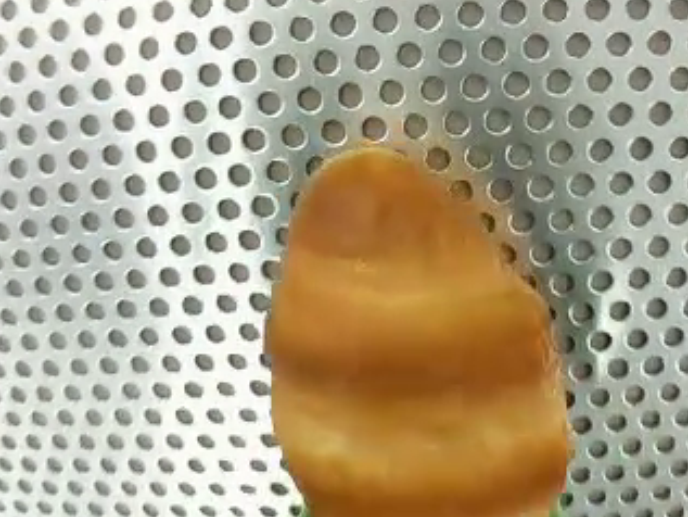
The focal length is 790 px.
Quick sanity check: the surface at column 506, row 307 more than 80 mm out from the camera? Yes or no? Yes
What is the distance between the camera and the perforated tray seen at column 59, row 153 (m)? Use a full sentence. The perforated tray seen at column 59, row 153 has a depth from the camera of 0.164 m.
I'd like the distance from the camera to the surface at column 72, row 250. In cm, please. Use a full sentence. The surface at column 72, row 250 appears at a camera distance of 17.1 cm.
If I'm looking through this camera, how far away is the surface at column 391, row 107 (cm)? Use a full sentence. The distance from the camera to the surface at column 391, row 107 is 15.1 cm.
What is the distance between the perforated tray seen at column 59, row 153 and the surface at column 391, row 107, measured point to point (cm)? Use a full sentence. The surface at column 391, row 107 lies at a distance from the perforated tray seen at column 59, row 153 of about 7.3 cm.
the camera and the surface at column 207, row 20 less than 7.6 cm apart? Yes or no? No
